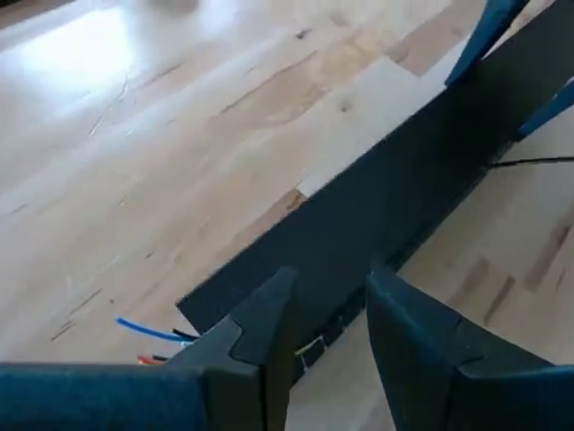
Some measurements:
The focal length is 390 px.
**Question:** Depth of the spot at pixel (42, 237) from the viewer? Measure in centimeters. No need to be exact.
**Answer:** The camera is 25 centimeters from the spot at pixel (42, 237).

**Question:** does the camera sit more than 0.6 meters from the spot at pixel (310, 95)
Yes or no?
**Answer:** no

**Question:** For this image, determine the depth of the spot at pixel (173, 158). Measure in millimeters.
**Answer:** It's roughly 291 millimeters from the lens.

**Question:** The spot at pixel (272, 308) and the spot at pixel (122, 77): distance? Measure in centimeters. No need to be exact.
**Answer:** They're about 31 centimeters apart.

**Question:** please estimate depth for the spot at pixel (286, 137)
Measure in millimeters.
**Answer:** About 316 millimeters.

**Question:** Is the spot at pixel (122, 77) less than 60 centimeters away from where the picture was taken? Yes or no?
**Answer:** yes

